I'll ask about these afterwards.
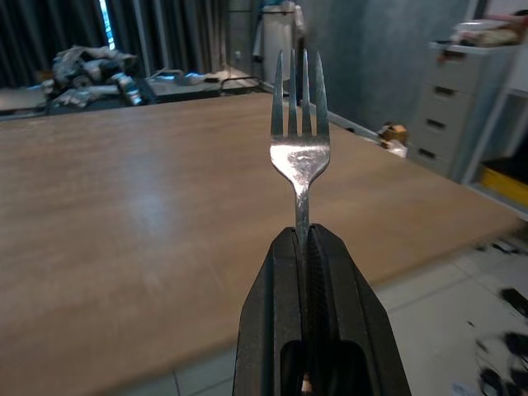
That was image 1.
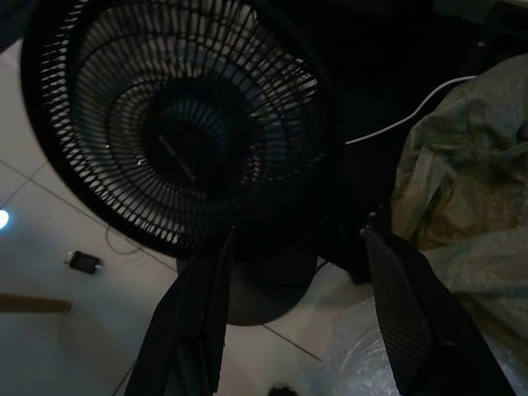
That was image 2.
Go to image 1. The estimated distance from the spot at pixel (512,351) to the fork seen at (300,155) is 1.233 m.
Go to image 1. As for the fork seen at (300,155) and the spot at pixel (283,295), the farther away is the fork seen at (300,155).
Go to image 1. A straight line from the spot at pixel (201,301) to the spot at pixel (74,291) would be 0.103 m long.
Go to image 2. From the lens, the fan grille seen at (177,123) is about 0.317 m away.
